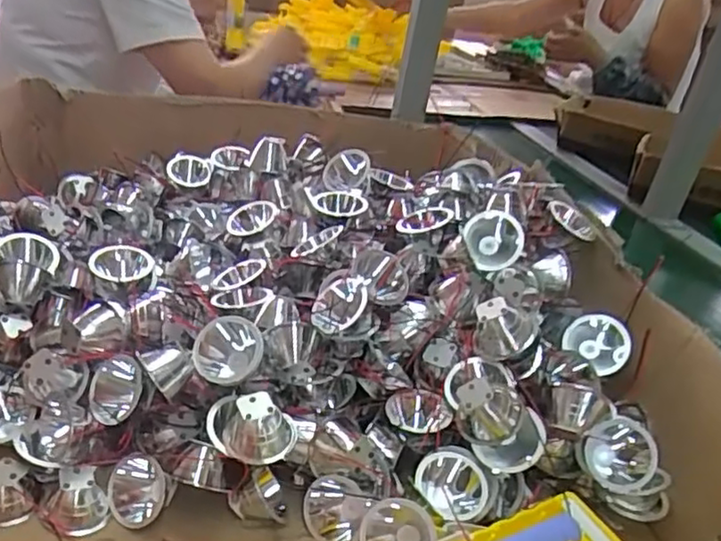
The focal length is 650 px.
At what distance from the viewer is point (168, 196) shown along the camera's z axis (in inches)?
23.24

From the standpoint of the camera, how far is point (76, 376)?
1.247 feet

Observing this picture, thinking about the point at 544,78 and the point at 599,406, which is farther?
the point at 544,78

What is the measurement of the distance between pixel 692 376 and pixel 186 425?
0.307 m

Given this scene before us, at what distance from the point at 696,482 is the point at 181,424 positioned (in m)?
0.306

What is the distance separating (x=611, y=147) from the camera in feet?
3.560

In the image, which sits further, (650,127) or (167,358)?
(650,127)

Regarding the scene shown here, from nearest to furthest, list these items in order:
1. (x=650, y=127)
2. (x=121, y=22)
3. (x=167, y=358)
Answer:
(x=167, y=358)
(x=121, y=22)
(x=650, y=127)

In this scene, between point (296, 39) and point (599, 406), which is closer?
point (599, 406)

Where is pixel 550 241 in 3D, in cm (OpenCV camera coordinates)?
(13.6, -1.8, 50.6)

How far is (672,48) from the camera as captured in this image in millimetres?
1363

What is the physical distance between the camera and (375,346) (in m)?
0.451

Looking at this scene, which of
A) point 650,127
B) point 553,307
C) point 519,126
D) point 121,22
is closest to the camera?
point 553,307

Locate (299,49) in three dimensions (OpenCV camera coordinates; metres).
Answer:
(-0.104, -0.347, 1.087)

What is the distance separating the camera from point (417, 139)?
28.44 inches

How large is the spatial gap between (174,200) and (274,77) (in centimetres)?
59.5

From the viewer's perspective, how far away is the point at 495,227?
1.582 feet

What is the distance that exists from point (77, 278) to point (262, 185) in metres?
0.176

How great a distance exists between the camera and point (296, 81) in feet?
3.735

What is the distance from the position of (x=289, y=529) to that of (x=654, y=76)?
1.294m

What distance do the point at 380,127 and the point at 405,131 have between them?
2.6cm

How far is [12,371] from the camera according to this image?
1.286 ft

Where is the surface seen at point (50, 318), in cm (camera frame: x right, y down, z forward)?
(-21.1, 3.2, 41.5)
